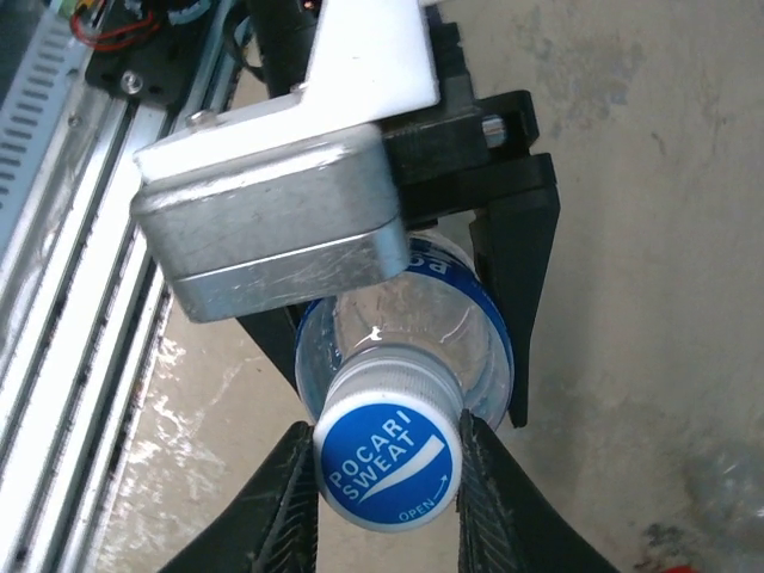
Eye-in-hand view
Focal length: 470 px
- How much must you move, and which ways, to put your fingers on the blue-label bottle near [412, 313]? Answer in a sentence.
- I'd say 6 millimetres to the right, 11 millimetres up and 34 millimetres forward.
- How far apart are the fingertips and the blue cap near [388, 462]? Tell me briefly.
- 11 millimetres away.
